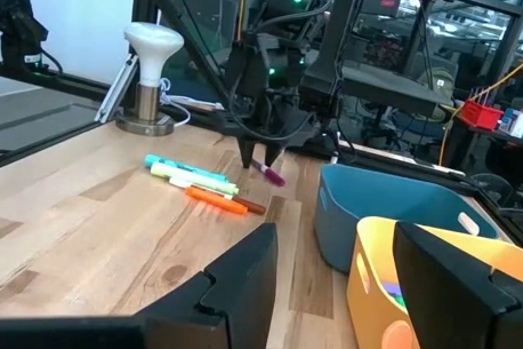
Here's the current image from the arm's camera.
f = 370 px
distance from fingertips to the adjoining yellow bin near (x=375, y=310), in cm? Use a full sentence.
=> The adjoining yellow bin near (x=375, y=310) lies roughly 20.0 cm from the fingertips.
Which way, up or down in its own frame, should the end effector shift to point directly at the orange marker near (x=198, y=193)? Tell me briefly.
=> Move the gripper down.
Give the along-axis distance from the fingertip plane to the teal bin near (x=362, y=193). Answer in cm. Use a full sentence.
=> The fingertips would draw even with the teal bin near (x=362, y=193) after a forward move of 37.3 cm.
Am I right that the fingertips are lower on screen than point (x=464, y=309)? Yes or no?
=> No.
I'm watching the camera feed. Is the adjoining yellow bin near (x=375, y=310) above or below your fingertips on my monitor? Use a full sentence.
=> The adjoining yellow bin near (x=375, y=310) appears below the fingertips in the photo.
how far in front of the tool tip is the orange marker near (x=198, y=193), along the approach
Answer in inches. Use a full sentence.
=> In the pointing direction, the distance still to close between the jaws and the orange marker near (x=198, y=193) is 13.5 in.
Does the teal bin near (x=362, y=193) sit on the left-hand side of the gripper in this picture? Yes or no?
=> No
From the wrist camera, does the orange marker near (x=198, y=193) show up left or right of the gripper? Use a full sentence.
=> Compared with the jaws, the orange marker near (x=198, y=193) is off to the left.
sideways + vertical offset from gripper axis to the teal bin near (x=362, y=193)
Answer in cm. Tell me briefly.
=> It's 7.4 cm to the right and 14.9 cm down.
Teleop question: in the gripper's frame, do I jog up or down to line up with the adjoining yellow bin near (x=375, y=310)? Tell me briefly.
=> It's down.
